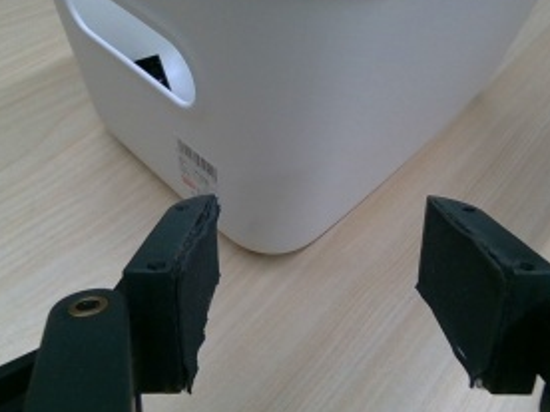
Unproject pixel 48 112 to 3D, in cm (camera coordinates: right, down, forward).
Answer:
(-14.5, -6.0, 28.1)

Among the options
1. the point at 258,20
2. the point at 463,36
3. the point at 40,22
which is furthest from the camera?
the point at 40,22

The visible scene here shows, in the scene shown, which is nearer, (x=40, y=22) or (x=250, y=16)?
(x=250, y=16)

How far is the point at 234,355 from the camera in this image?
0.195m

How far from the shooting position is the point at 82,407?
0.174 ft

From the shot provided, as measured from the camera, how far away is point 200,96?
0.490ft

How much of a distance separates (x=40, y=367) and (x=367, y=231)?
0.199m

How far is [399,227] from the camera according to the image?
0.797ft

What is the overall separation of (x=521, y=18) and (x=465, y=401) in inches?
8.43

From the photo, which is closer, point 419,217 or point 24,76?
point 419,217

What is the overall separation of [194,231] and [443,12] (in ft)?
0.391

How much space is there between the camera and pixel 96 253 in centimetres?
22.1

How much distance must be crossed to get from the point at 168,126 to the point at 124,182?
7.9 centimetres

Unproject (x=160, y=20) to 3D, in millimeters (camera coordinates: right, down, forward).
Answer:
(-36, -59, 139)

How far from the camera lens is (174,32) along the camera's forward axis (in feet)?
0.450

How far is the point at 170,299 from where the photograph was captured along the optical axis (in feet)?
0.249

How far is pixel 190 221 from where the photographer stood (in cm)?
9.5

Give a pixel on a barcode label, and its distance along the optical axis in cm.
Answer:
[196,168], 18.9 cm
